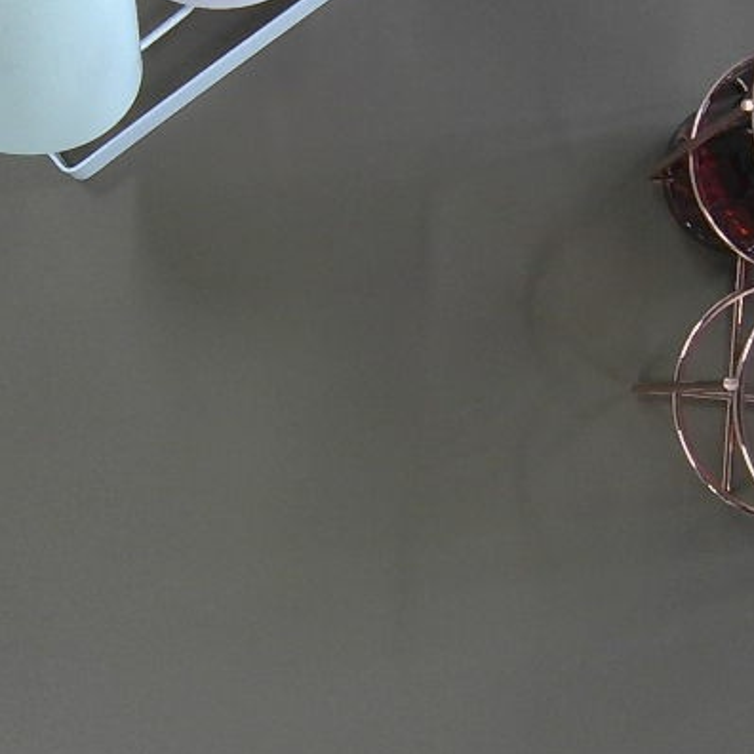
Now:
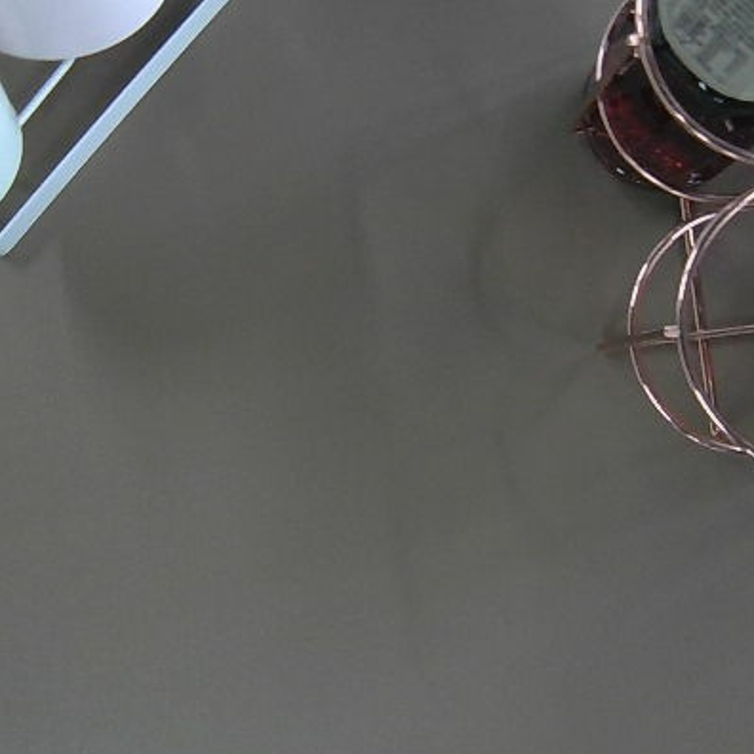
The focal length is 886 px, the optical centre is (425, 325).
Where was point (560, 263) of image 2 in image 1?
[612, 301]
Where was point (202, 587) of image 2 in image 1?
[207, 540]
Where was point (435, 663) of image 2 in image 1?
[415, 659]
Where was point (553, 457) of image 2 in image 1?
[568, 484]
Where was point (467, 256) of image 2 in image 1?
[525, 275]
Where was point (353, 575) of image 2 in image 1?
[354, 558]
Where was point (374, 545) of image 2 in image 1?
[380, 533]
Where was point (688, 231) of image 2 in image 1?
[747, 295]
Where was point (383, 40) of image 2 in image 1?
[487, 55]
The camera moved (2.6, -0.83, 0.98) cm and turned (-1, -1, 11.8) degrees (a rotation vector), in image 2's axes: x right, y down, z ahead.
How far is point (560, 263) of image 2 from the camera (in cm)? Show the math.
Same point in image 1: (612, 301)
Lens distortion: small
With the camera's turn undone = (612, 301) rotated by (1, 1, -11.8) degrees = (618, 246)
Disparity in x = 618 − 560 = 58 px
Pixels from centre = 618 − 425 = 193 px
Depth = (focal length × move right − pixels from centre × move ahead) ÷ disparity = (886 × 2.6 − 193 × 0.98) ÷ 58 = (2303.6 − 189.14) ÷ 58 = 2114.46 ÷ 58 = 36.5 cm
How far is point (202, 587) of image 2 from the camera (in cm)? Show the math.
Same point in image 1: (207, 540)
Lens distortion: small
With the camera's turn undone = (207, 540) rotated by (1, 1, -11.8) degrees = (271, 561)
Disparity in x = 271 − 202 = 69 px
Pixels from centre = 271 − 425 = -154 px
Depth = (focal length × move right − pixels from centre × move ahead) ÷ disparity = (886 × 2.6 − (-154) × 0.98) ÷ 69 = (2303.6 − (-150.92)) ÷ 69 = 2454.52 ÷ 69 = 35.6 cm
